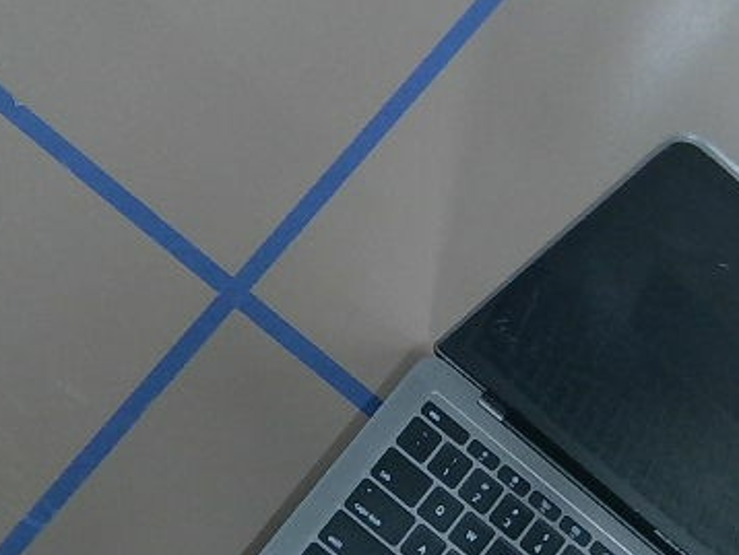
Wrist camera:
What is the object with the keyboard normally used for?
Computing and typing
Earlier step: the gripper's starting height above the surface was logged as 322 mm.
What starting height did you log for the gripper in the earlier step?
The logged starting height was 322 mm.
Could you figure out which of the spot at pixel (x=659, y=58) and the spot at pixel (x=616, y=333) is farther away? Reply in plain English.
Comparing how far the spot at pixel (x=659, y=58) and the spot at pixel (x=616, y=333) are from the camera, the farther is the spot at pixel (x=659, y=58).
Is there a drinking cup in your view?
No, there is no drinking cup in view.
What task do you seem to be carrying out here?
Possibly handling or inspecting a laptop
